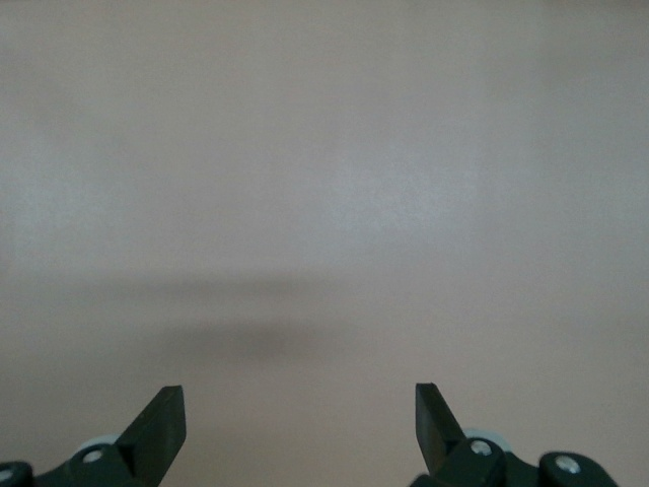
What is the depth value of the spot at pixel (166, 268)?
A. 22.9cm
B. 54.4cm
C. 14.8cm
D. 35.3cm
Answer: B
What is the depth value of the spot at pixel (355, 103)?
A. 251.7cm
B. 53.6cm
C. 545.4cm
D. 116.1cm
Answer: B
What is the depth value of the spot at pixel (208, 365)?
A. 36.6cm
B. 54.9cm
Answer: B
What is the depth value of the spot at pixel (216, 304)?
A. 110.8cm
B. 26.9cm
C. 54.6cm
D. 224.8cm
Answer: C
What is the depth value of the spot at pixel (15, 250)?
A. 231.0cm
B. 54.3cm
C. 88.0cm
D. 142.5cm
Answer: B
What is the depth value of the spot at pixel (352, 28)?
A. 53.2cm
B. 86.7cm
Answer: A
